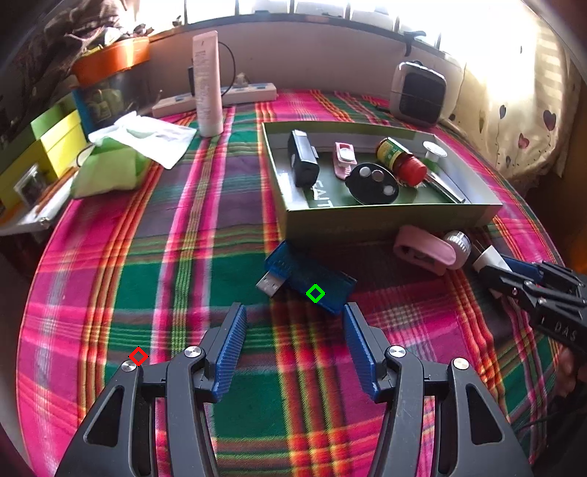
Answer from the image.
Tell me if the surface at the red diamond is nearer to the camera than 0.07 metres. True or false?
false
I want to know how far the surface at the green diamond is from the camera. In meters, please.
0.12 metres
